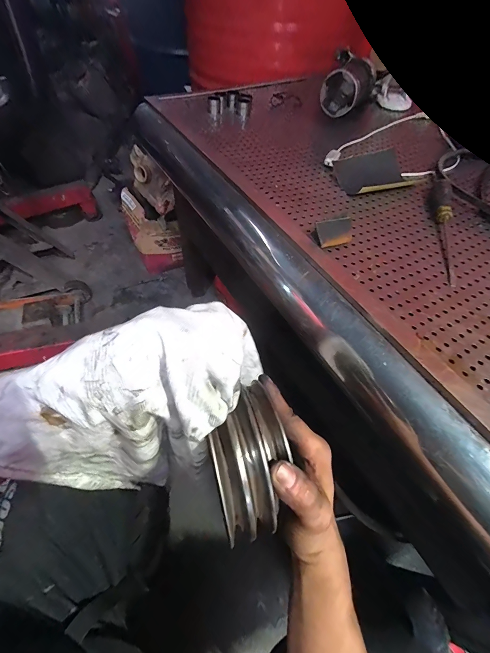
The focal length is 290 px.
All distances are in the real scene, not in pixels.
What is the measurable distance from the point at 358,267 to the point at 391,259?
6.3 centimetres

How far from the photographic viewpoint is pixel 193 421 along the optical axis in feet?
0.640

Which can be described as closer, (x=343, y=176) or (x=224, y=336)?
(x=224, y=336)

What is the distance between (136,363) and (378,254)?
1.208 feet

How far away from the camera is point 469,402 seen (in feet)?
0.861

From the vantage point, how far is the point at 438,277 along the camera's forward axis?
0.394 metres

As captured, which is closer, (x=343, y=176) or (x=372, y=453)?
(x=343, y=176)

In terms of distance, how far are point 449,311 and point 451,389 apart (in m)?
0.129

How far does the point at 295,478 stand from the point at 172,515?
73.0cm

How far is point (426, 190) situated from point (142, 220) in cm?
90.6

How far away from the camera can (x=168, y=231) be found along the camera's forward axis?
3.619 feet

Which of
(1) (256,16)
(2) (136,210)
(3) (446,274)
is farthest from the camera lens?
(2) (136,210)

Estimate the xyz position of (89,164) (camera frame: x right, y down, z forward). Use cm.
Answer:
(-87.4, -91.7, 162.0)

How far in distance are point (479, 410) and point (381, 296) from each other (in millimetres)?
154

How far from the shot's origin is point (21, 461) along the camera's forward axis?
0.252 m

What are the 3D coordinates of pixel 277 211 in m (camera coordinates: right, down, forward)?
(0.049, -0.175, 0.437)

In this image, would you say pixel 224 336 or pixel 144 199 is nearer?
pixel 224 336

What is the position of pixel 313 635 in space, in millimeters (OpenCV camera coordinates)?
(54, 244, 227)

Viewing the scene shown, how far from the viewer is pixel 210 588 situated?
2.127ft

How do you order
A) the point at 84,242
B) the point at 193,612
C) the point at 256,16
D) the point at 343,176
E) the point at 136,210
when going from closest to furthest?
the point at 343,176 < the point at 193,612 < the point at 256,16 < the point at 136,210 < the point at 84,242

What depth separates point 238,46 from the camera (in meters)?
0.906

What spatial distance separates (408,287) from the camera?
0.375 m

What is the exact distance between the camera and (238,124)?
2.320 ft
